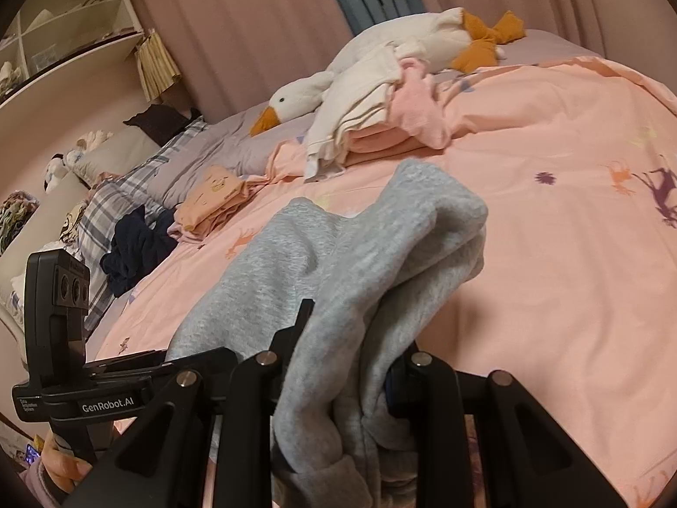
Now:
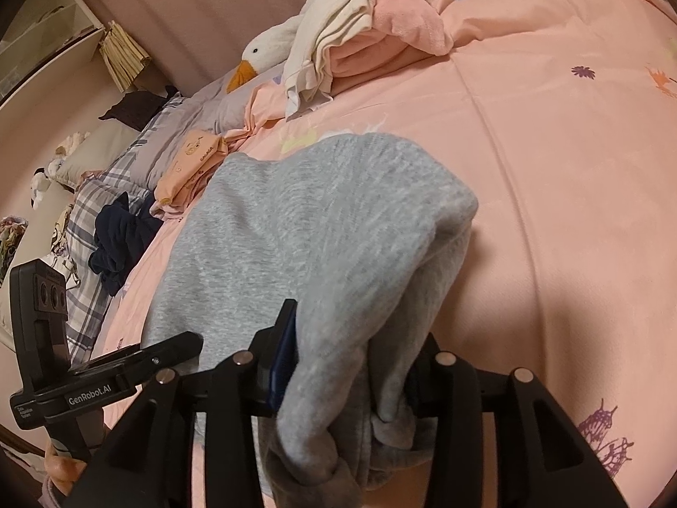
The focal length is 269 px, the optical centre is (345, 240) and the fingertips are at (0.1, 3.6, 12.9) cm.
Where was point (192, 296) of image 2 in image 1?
[242, 314]
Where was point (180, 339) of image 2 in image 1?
[216, 354]
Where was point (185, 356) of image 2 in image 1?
[215, 371]
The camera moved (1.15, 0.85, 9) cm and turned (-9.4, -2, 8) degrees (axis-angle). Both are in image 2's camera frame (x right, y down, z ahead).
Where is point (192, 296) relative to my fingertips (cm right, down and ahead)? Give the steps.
Match in image 1: (242, 314)
Lens distortion: too large to triangulate
Depth ≈ 16.6 cm
Right of the camera ≈ -10.9 cm
Down from the camera ≈ 4.0 cm
From the fingertips = (right, down, depth) − fingertips = (-10.9, 4.0, 16.6) − (0.1, 3.6, 12.9) = (-11.0, 0.4, 3.7) cm
Would closing now pinch that exact spot? no
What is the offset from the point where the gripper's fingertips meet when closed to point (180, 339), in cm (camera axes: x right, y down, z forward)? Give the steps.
Match in image 1: (216, 354)
Lens distortion: too large to triangulate
Depth ≈ 14.7 cm
Right of the camera ≈ -11.1 cm
Down from the camera ≈ 6.6 cm
From the fingertips = (right, down, depth) − fingertips = (-11.1, 6.6, 14.7) − (0.1, 3.6, 12.9) = (-11.2, 3.0, 1.8) cm
Would closing now pinch that exact spot? no
